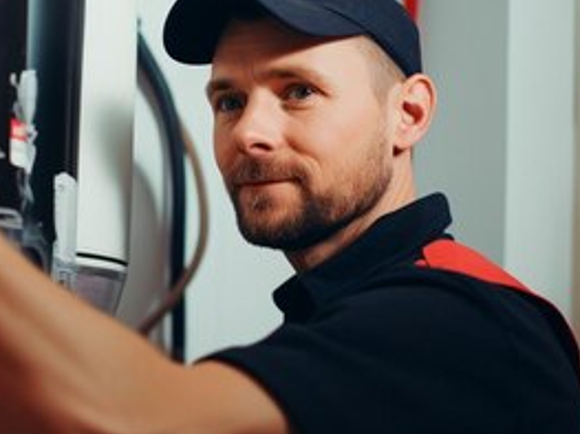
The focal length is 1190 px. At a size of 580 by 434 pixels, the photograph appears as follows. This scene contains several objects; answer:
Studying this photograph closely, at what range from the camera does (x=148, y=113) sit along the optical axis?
158 cm

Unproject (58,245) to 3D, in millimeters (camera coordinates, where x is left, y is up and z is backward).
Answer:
(196, -24, -996)

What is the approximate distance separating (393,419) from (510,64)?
1093 millimetres

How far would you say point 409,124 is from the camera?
4.70ft

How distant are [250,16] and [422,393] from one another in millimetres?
555

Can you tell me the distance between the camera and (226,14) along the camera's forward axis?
1327mm

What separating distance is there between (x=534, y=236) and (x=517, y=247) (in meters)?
0.04

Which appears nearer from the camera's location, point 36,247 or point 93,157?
point 36,247

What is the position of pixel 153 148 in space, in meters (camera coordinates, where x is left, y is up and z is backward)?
(0.18, 0.09, -1.57)

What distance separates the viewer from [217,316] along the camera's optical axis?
1.65m

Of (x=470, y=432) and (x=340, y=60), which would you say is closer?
(x=470, y=432)

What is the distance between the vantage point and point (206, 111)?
1.65m

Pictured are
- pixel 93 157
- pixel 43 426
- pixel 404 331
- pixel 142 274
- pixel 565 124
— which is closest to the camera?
pixel 43 426

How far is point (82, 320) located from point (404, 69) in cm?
76

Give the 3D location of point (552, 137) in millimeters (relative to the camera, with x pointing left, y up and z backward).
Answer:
(-412, 124, -1896)

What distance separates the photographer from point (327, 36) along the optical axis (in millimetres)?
1290

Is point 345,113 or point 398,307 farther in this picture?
point 345,113

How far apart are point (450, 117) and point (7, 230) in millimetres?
1231

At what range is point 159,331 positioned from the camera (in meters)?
1.59

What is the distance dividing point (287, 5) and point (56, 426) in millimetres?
646

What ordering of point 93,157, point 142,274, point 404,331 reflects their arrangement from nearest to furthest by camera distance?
point 404,331
point 93,157
point 142,274

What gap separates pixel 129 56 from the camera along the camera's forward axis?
125cm

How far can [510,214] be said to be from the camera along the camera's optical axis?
185 cm
